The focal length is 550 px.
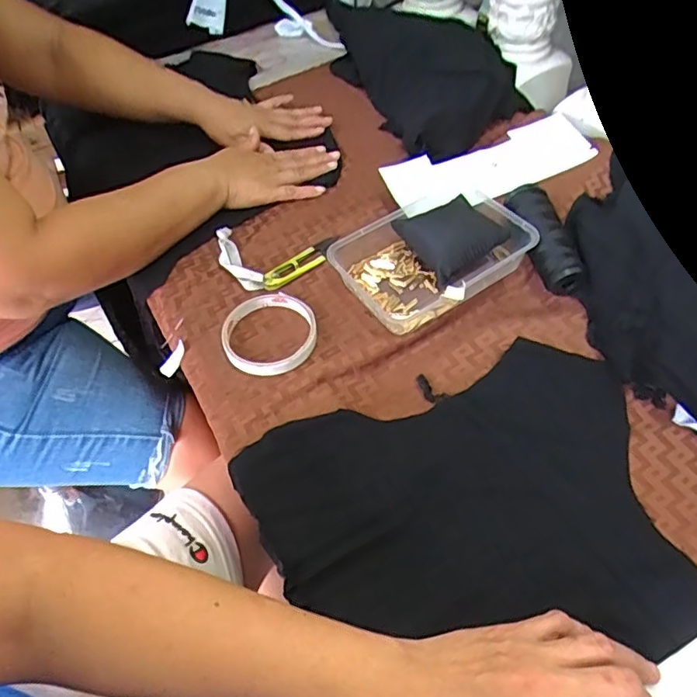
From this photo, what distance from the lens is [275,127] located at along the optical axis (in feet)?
2.24

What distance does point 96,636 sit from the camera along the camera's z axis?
0.926 feet

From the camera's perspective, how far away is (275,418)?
1.464 ft

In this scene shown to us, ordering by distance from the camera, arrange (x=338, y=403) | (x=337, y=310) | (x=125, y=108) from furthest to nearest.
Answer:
(x=125, y=108) > (x=337, y=310) > (x=338, y=403)

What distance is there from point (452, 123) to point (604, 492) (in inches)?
17.09

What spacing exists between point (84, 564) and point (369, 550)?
184mm

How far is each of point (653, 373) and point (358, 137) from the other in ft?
1.46

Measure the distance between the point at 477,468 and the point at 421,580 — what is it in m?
0.09

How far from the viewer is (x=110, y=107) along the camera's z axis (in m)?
0.71

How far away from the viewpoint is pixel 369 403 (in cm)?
46.3

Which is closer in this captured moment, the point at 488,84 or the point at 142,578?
the point at 142,578

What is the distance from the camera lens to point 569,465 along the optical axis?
1.379 ft

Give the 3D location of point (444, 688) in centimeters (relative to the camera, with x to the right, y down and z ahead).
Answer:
(5.4, 19.3, 30.9)

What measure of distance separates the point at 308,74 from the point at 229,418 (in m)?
0.56

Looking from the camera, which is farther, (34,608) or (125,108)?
(125,108)

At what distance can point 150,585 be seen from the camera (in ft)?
0.98

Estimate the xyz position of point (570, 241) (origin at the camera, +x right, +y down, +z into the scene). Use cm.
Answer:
(20.6, -9.9, 50.5)

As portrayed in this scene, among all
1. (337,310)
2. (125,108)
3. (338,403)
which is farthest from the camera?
(125,108)

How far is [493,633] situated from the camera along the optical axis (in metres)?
0.34

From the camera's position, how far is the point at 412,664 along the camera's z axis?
32.1 cm

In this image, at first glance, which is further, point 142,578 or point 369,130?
point 369,130

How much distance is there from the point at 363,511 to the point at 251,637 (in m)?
0.12

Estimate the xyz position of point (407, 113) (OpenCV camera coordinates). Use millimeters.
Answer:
(71, -282, 654)
